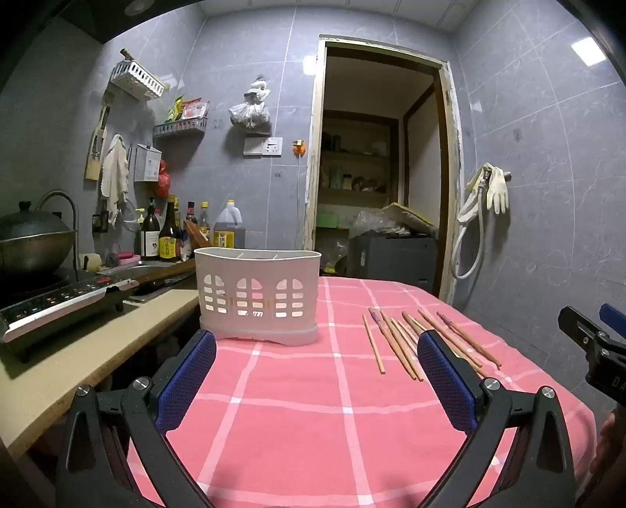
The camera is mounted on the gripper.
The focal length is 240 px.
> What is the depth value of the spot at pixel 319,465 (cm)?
I'd estimate 13.0 centimeters.
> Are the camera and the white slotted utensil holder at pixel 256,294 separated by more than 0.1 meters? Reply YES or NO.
YES
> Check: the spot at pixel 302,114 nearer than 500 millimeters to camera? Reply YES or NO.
NO
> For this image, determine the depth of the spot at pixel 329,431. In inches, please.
The depth is 6.6 inches.
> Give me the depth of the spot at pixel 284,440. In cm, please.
I'd say 15.3 centimeters.
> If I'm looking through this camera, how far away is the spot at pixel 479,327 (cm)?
Depth: 38.6 centimeters.
